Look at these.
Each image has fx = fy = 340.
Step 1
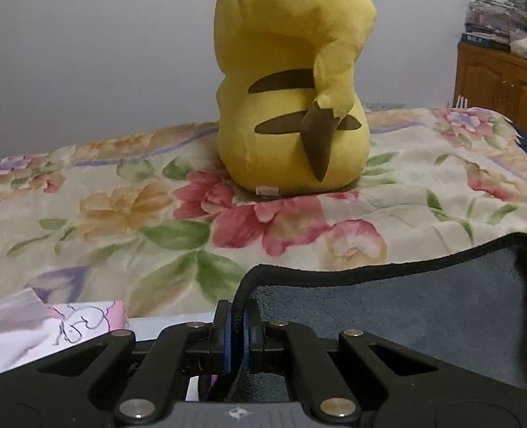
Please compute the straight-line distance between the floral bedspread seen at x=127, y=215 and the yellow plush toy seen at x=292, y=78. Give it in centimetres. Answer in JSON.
{"result_cm": 29.3}
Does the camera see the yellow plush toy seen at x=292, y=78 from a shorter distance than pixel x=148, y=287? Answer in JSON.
{"result": false}
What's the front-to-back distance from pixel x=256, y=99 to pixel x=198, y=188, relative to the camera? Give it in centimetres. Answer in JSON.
{"result_cm": 6.6}
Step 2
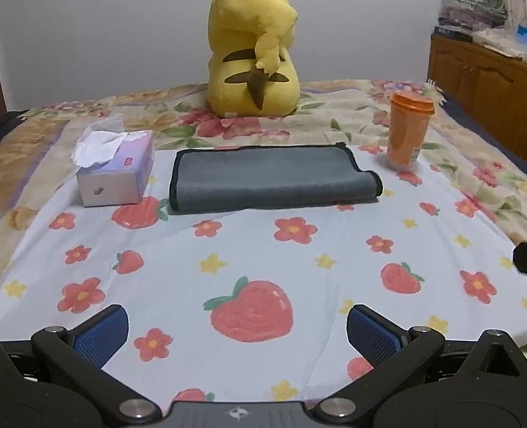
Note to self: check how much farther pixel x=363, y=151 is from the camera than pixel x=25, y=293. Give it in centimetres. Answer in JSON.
{"result_cm": 34.2}
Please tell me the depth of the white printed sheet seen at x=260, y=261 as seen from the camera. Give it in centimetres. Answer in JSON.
{"result_cm": 37.3}
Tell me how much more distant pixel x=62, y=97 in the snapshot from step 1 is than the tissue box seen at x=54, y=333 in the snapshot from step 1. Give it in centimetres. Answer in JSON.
{"result_cm": 104.3}
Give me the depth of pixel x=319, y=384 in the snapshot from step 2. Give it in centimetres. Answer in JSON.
{"result_cm": 25.0}
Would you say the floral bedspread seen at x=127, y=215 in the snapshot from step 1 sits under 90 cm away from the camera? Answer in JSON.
{"result": true}
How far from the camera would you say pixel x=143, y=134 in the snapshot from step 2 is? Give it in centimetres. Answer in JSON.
{"result_cm": 53.2}
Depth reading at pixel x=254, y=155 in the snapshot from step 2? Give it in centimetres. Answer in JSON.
{"result_cm": 58.6}
